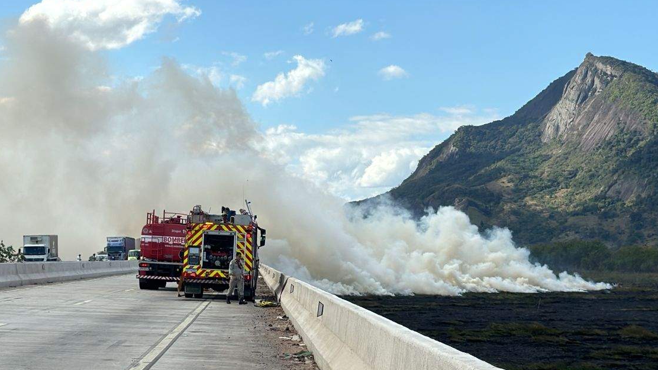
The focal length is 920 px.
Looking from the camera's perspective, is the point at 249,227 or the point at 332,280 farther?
the point at 332,280

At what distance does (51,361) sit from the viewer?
1254cm

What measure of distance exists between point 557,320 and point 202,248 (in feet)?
63.8

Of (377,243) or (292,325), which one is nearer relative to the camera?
(292,325)

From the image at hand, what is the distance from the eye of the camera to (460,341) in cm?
2926

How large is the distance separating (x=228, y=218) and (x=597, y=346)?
13.2 metres

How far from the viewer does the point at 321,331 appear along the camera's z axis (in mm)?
14081

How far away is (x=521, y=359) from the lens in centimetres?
2441

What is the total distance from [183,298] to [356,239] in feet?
151

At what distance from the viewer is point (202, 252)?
100 ft

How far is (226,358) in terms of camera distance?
552 inches

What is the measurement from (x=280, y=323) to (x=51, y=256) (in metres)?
57.7

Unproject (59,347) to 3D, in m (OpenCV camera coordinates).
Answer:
(-4.25, 2.57, 14.27)

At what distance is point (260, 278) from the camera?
167ft

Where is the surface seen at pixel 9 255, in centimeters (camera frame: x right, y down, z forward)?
(-2679, 594, 7578)

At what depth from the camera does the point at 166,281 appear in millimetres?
36624

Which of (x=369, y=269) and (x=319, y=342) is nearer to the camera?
(x=319, y=342)

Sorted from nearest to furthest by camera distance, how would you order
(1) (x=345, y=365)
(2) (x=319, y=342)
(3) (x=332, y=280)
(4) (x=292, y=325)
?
(1) (x=345, y=365) → (2) (x=319, y=342) → (4) (x=292, y=325) → (3) (x=332, y=280)

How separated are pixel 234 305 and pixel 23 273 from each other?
15043mm

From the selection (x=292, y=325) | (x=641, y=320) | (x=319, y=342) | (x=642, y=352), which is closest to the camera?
(x=319, y=342)

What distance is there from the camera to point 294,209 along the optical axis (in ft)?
237

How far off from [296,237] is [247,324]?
50410 millimetres

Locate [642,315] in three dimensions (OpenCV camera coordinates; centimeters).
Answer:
(1634, 681, 4835)
